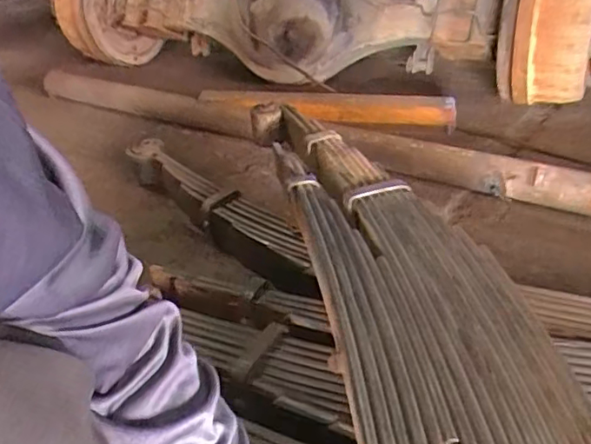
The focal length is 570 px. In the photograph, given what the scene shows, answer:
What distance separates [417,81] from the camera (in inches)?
64.31

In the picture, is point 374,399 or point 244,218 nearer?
point 374,399

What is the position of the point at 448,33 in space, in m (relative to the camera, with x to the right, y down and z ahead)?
(0.360, -0.442, 1.310)

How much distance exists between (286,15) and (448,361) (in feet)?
3.51

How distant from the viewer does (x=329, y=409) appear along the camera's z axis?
0.57 metres

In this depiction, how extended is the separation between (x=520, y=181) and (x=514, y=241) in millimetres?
129

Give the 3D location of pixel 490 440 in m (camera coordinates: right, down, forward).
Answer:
(0.153, 0.171, 0.443)

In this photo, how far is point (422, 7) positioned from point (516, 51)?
0.24 m

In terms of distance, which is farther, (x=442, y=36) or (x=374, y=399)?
(x=442, y=36)

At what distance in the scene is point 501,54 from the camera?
1334 mm

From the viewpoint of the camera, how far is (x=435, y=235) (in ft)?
2.20

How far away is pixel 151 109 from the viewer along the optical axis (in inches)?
56.93

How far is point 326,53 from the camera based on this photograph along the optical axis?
1.46m

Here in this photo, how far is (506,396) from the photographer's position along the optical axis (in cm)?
47.3

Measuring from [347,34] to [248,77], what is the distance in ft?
1.15

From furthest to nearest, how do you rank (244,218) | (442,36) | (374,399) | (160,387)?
(442,36) > (244,218) > (374,399) > (160,387)

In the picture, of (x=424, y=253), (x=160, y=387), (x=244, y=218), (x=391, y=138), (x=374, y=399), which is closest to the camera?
(x=160, y=387)

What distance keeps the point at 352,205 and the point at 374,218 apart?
4.5 centimetres

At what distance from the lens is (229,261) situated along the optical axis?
0.93 meters

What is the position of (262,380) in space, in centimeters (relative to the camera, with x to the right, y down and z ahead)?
(-3.4, 16.8, 60.9)

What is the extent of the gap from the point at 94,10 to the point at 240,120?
715mm

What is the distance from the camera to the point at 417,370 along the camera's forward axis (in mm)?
507

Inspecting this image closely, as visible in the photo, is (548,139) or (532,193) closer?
(532,193)
